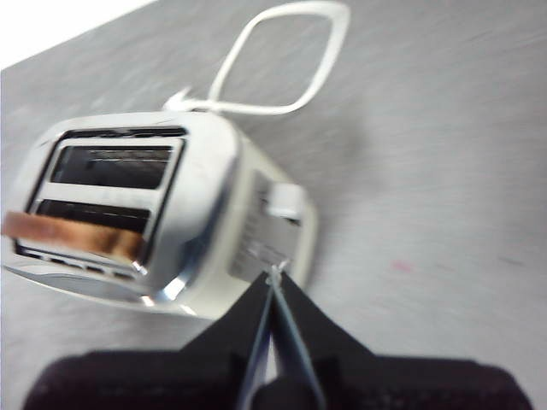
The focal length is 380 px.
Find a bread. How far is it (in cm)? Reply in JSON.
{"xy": [72, 234], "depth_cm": 28.3}
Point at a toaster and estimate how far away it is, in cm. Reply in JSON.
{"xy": [163, 213], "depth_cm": 27.4}
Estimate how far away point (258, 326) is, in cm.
9.1
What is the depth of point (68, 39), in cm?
80.4
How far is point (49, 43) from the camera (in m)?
0.831
